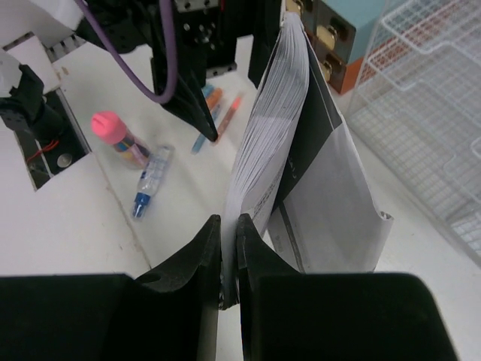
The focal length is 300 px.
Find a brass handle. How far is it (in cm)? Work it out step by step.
Pixel: (326, 34)
Endpoints: (327, 26), (327, 47)
Apparent size = 47 - 26 = 21 px
Actual size: about 2.9 cm
Depth = focal length * actual size / apparent size = 300 * 2.9 / 21 = 41.4 cm
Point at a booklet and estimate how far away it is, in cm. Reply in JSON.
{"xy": [297, 180], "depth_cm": 20.7}
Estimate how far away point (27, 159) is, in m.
0.58
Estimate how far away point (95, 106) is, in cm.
60.2
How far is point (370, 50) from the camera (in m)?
0.37
